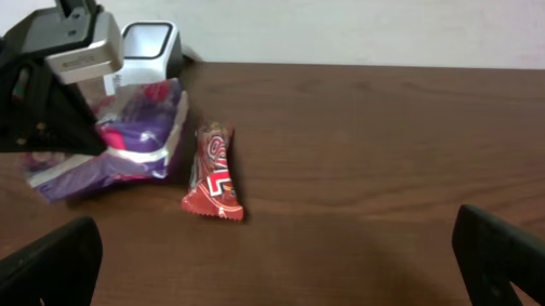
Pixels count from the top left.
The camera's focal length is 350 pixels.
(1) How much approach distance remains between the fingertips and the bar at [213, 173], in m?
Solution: The bar at [213, 173] is 0.194 metres ahead.
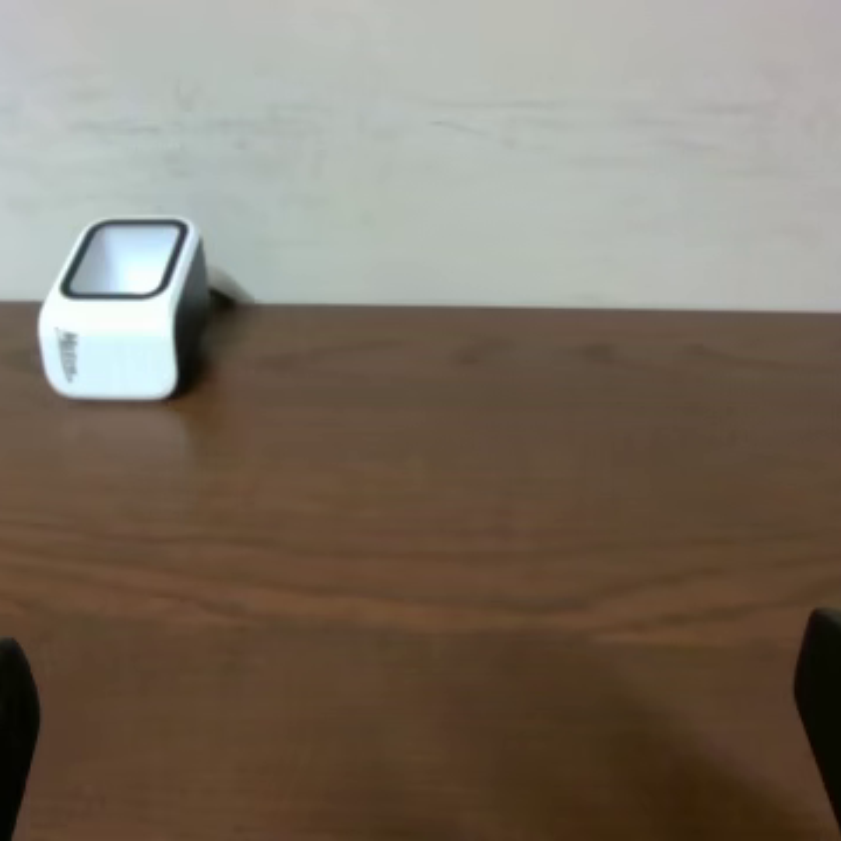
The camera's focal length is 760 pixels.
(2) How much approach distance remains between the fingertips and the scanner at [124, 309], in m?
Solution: The scanner at [124, 309] is 0.371 metres ahead.
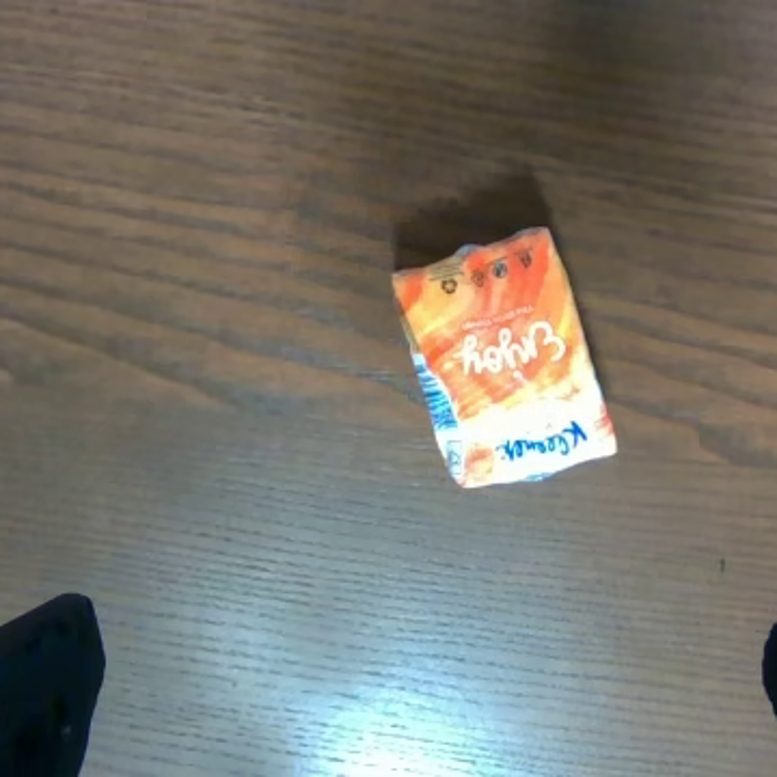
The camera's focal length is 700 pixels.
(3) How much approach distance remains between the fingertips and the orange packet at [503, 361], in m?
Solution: The orange packet at [503, 361] is 0.120 metres ahead.
